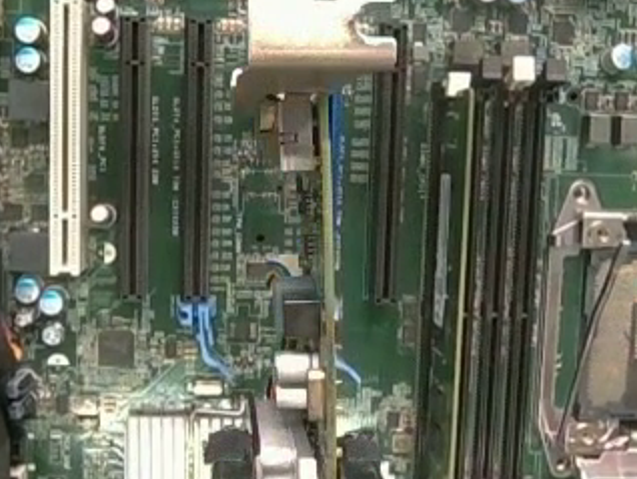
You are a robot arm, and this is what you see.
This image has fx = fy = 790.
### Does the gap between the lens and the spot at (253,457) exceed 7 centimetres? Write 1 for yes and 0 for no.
1

